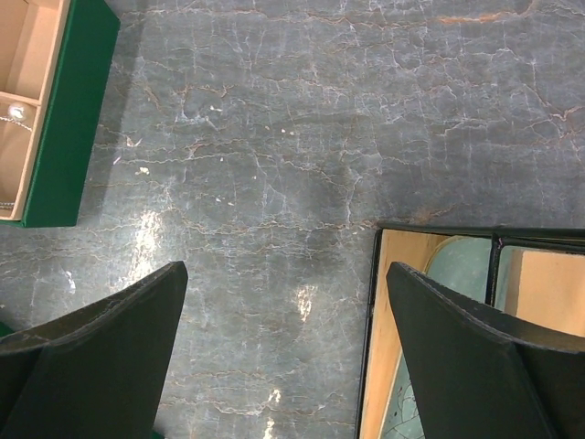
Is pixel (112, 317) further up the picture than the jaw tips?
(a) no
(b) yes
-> (a) no
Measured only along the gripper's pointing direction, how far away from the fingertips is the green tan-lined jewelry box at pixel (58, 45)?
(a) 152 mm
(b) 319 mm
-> (a) 152 mm
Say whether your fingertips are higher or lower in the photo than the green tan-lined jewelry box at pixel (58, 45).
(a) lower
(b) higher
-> (a) lower
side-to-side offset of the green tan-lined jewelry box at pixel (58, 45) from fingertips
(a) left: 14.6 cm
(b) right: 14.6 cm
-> (a) left: 14.6 cm
